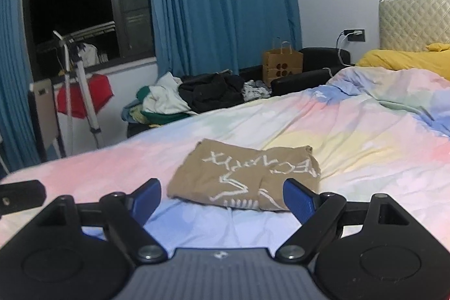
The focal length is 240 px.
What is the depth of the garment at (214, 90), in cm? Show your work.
True span ≈ 39.4 cm
Endpoints: (181, 97), (243, 85)
Span in pixels = √((243 − 181)² + (97 − 85)²) = 63 px
Depth = focal length × true span ÷ span in pixels = 240 × 39.4 ÷ 63 = 150.1 cm
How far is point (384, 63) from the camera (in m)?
0.965
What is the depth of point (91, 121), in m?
1.243
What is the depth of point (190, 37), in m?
1.774
